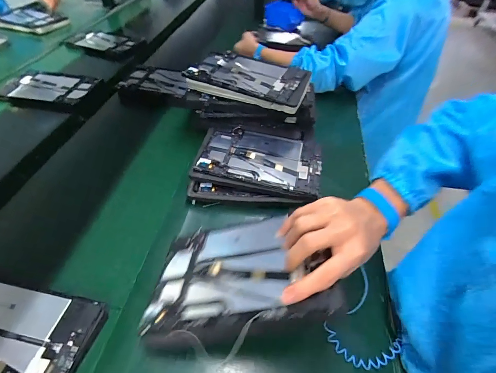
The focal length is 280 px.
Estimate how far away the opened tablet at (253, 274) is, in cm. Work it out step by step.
Endpoints: (139, 325), (342, 289)
Actual span ≈ 26.7 cm
Span in the image = √((342 - 139)² + (325 - 289)²) = 206 px
Depth = focal length · actual span / span in the image = 280 · 26.7 / 206 = 36.3 cm
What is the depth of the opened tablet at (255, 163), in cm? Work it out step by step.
Endpoints: (200, 146), (321, 170)
Actual span ≈ 25.3 cm
Span in the image = √((321 - 200)² + (170 - 146)²) = 123 px
Depth = focal length · actual span / span in the image = 280 · 25.3 / 123 = 57.6 cm
